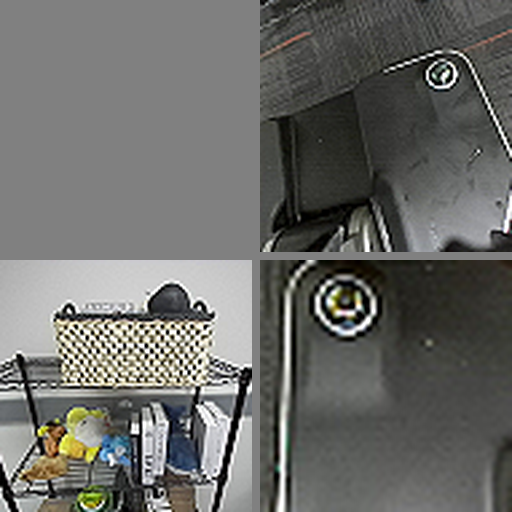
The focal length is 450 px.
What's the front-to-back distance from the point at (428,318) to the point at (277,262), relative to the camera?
254 millimeters
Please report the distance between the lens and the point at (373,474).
423 millimeters
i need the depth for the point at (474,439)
435 millimeters
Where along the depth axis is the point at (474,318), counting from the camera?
452 millimeters
